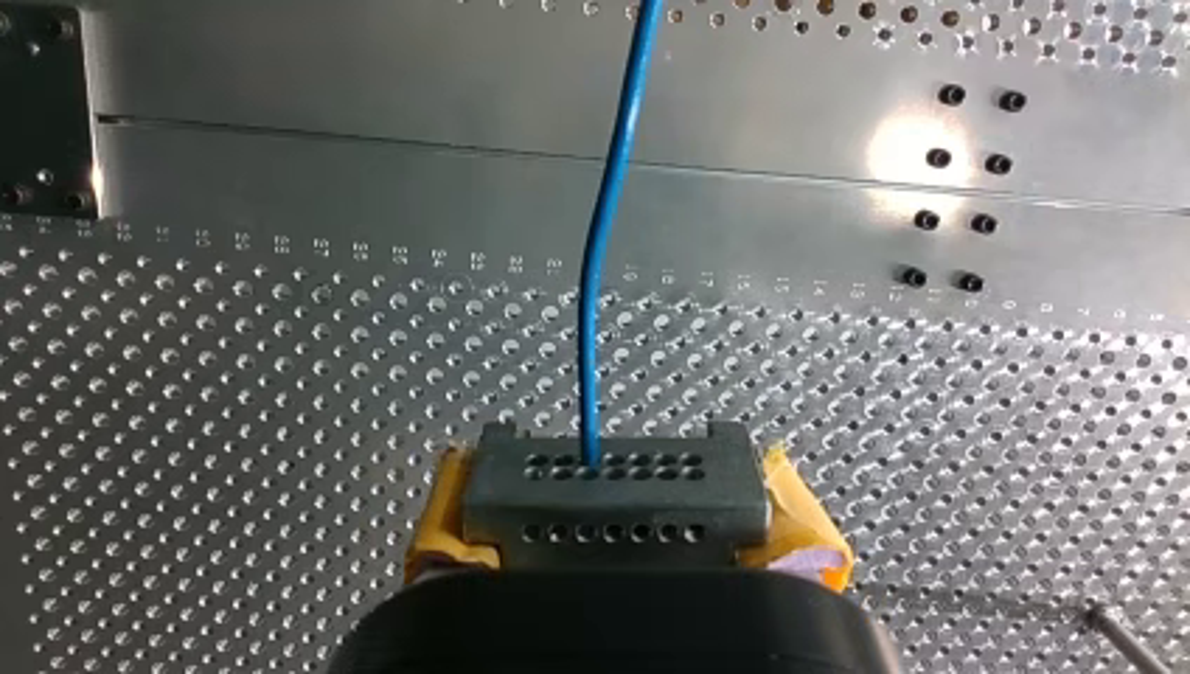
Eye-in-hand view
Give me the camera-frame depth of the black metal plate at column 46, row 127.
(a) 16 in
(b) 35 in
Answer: a
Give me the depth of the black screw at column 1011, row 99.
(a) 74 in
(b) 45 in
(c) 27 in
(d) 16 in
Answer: d
